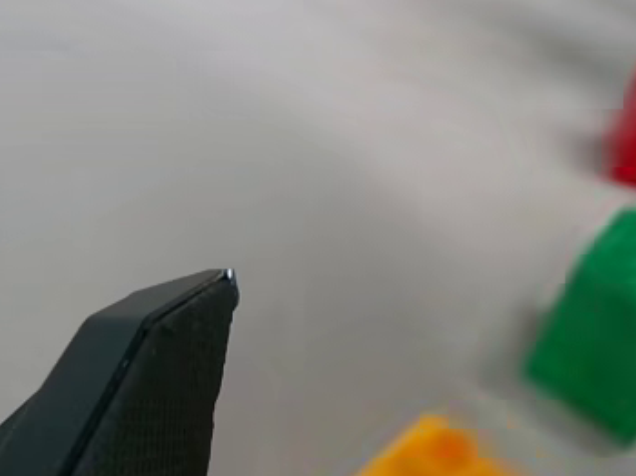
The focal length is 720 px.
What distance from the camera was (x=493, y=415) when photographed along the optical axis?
0.491 feet

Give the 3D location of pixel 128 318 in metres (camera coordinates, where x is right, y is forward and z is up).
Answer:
(-0.020, 0.081, -0.009)

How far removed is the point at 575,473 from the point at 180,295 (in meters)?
0.09

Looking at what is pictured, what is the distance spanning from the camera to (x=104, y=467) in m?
0.06

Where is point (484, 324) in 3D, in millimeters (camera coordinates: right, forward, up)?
(41, 171, -21)

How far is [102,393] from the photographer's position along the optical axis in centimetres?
6.9

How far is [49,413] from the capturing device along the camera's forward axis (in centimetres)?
6.8

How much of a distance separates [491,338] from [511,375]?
1.1 centimetres

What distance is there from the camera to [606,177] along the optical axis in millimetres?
226

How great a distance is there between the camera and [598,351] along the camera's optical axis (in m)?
0.14

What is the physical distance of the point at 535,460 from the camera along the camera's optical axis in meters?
0.14

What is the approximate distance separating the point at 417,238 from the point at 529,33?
0.16 m

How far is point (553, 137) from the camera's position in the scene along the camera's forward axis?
242 millimetres

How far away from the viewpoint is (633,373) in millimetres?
139

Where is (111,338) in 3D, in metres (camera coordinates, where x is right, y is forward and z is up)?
(-0.021, 0.077, -0.010)
